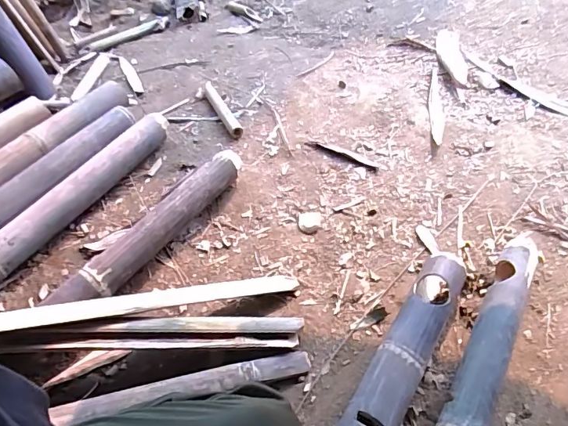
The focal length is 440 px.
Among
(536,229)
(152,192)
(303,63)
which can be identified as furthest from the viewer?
(303,63)

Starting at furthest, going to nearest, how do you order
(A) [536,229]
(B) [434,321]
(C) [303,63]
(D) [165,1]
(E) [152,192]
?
1. (D) [165,1]
2. (C) [303,63]
3. (E) [152,192]
4. (A) [536,229]
5. (B) [434,321]

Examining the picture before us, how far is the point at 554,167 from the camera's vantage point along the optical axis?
2.942 ft

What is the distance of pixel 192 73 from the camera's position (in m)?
1.129

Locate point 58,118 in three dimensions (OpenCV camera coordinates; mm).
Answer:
(-452, -190, 910)

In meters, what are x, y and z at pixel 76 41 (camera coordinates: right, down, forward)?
(-0.547, -0.454, 1.196)

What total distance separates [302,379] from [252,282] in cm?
17.0

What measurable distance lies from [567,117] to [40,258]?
1180mm

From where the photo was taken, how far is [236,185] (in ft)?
2.926

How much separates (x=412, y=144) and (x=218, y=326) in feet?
1.918

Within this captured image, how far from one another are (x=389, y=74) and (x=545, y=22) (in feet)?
1.928

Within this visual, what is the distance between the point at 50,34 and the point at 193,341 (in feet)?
2.966

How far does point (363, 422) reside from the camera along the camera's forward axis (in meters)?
0.548

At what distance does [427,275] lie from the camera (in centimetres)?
68.6

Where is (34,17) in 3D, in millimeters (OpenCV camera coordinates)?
(-591, -466, 1083)

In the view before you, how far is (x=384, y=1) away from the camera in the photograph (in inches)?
54.54

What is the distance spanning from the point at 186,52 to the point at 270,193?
0.532 meters

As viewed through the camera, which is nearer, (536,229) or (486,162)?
(536,229)

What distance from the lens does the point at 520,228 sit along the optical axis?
2.610 feet

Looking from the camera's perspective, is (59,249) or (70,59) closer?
(59,249)

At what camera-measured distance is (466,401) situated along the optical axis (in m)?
0.557

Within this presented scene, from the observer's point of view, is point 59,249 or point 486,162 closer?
point 59,249

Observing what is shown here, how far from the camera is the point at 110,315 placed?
2.105 ft
